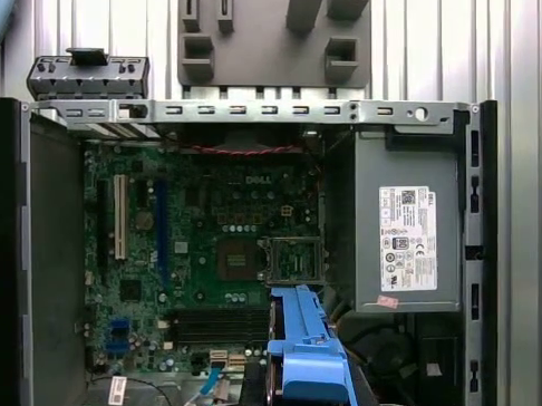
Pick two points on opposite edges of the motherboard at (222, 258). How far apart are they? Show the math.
Real size ≈ 24.5 cm
Edge pixels: (85, 258), (323, 258)
Size in pixels = 323 - 85 = 238 px
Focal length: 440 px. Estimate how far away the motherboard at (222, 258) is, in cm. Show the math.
Distance = focal length · real size / size in pixels = 440 · 24.5 / 238 = 45.3 cm
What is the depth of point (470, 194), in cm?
31.9
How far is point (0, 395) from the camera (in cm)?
29.9
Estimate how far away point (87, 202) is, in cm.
45.2
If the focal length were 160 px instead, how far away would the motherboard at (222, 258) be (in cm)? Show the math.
Distance = focal length · real size / size in pixels = 160 · 24.5 / 238 = 16.5 cm
